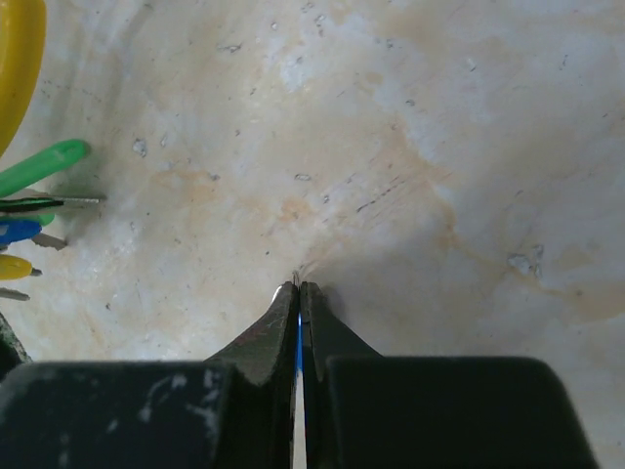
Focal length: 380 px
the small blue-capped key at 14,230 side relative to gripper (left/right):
left
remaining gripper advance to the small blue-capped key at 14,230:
0.030 m
